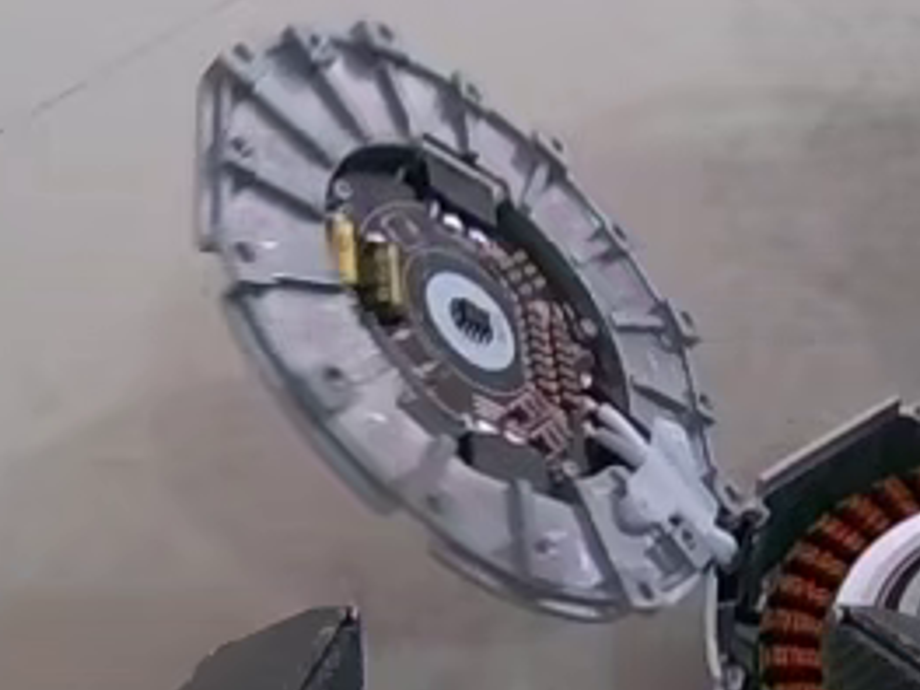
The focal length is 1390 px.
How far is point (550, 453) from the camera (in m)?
0.172
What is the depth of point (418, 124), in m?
0.183
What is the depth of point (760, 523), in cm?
19.7
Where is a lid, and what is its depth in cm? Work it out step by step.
Pixel: (466, 337)
Endpoints: (260, 50), (658, 605)
Span in the image = √((658 − 260)² + (605 − 50)²) = 683 px
True span ≈ 8.2 cm
Distance = focal length × true span / span in the image = 1390 × 8.2 / 683 = 16.7 cm
